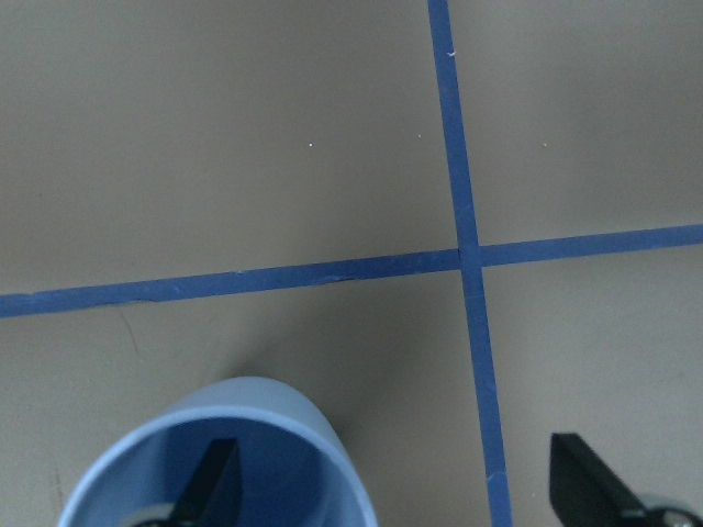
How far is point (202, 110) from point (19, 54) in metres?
0.08

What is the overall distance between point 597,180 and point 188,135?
19.5cm

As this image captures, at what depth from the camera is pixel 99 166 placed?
8.83 inches

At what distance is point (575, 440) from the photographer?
137 millimetres

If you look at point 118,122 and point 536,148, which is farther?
point 536,148

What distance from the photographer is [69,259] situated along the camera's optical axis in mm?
222

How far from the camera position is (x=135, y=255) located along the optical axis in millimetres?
225

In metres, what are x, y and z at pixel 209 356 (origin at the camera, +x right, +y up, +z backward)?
(-0.064, -0.041, -0.228)

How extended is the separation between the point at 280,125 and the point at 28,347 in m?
0.15

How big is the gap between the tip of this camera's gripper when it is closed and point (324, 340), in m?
0.08

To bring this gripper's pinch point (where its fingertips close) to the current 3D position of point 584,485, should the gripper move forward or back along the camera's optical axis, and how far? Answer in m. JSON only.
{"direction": "back", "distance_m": 0.038}

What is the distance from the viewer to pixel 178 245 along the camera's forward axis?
22.8 centimetres

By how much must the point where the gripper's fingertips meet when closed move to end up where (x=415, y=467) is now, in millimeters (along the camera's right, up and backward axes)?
(17, -36, -76)

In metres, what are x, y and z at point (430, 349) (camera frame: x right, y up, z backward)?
(0.036, -0.040, -0.239)

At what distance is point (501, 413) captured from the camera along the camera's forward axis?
9.51 inches

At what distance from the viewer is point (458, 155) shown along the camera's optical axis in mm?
242

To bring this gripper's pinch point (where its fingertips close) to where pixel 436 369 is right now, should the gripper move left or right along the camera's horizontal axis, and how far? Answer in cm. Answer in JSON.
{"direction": "right", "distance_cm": 2.7}

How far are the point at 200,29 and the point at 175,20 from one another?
0.038 feet

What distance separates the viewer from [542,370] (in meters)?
0.24

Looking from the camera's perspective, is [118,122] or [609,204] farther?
[609,204]

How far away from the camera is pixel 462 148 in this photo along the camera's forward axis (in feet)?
0.80

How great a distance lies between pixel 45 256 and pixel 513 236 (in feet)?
0.70

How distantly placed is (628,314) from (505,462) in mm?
94

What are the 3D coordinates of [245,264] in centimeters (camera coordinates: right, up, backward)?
(-4.9, 0.0, -23.1)
